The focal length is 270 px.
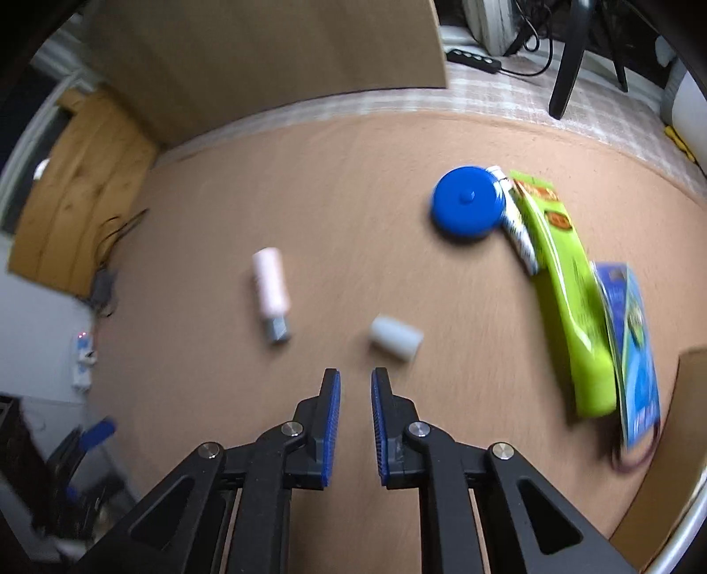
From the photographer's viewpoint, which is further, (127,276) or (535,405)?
(127,276)

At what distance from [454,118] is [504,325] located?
185 mm

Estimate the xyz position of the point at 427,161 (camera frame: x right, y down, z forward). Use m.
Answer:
(0.057, -0.115, 0.189)

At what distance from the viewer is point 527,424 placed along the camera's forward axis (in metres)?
0.126

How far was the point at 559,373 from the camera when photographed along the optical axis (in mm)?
125

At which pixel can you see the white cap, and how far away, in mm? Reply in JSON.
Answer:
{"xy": [395, 337], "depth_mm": 155}

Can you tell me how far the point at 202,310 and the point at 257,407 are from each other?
11.7cm

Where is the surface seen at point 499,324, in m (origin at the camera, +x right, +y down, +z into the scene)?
(0.086, 0.011, 0.146)

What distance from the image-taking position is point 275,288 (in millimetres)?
190

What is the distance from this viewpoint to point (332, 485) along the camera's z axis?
15.8cm

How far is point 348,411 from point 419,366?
0.176ft

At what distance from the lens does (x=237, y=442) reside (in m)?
0.193

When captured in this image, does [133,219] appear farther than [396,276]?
Yes

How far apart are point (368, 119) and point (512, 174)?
0.155 meters

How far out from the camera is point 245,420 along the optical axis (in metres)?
0.194

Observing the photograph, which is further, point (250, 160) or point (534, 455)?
point (250, 160)

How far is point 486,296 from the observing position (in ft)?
0.502

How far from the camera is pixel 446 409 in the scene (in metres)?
0.147
